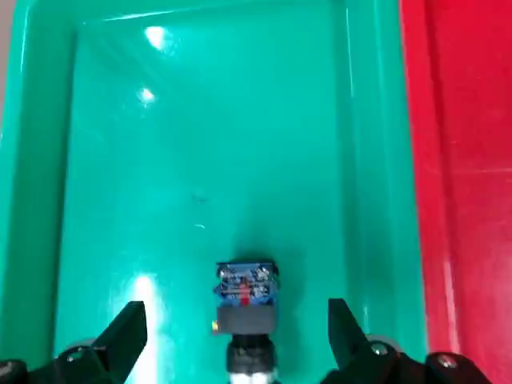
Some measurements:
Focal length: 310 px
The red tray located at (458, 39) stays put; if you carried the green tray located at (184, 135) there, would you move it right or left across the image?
right
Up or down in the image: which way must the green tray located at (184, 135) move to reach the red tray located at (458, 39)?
up
